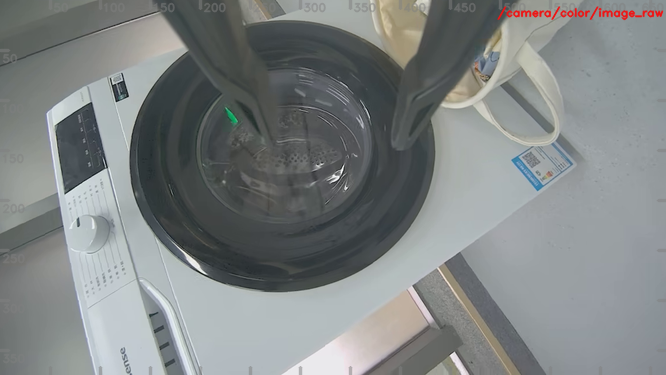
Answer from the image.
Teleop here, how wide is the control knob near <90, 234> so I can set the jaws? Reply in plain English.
The control knob near <90, 234> is roughly 2.2 in across.
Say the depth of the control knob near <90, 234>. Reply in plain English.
The control knob near <90, 234> is at a depth of 15.6 in.
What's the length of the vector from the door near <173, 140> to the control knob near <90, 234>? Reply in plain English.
Measured point to point, the door near <173, 140> and the control knob near <90, 234> are 6.9 in apart.
